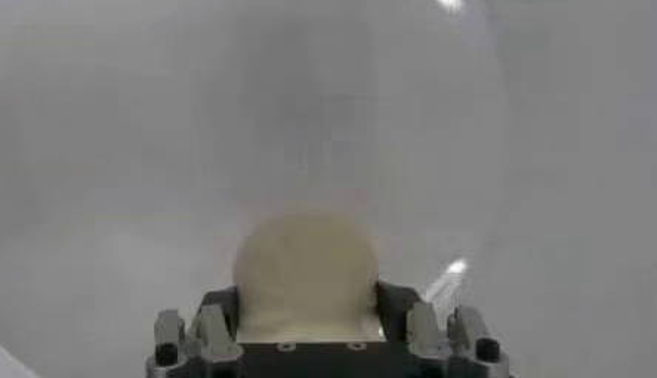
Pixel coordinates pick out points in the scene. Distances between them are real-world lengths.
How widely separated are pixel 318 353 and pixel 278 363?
0.046ft

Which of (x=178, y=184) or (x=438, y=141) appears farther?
(x=438, y=141)

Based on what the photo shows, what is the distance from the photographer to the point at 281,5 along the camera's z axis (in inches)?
10.45

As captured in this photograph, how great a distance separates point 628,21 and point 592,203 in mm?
128

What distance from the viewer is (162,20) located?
0.807 ft

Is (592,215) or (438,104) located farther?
(592,215)

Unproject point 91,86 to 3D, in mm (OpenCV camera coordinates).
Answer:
(-121, -52, 238)

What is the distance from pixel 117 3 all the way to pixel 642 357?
0.445 metres

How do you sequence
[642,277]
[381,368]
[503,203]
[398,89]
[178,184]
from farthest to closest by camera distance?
[642,277] → [503,203] → [398,89] → [178,184] → [381,368]

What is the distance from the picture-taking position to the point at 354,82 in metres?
0.284

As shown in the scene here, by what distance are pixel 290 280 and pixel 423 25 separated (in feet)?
0.550

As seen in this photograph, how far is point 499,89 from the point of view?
0.295 meters

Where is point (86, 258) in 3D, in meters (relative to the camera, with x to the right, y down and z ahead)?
(-0.128, 0.037, 0.247)

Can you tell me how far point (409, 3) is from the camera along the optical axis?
28.3cm

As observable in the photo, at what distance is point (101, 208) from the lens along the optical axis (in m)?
0.247

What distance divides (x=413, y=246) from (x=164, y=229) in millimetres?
150

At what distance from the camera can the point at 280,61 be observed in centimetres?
27.0

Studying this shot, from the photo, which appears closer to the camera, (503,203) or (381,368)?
(381,368)

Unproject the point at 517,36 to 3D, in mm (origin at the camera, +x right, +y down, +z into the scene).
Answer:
(121, -98, 324)

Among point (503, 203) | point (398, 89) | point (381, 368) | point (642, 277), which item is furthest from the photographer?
point (642, 277)

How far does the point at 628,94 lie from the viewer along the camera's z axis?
0.360 m

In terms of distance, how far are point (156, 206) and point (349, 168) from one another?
0.112m

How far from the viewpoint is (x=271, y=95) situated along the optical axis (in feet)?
0.887
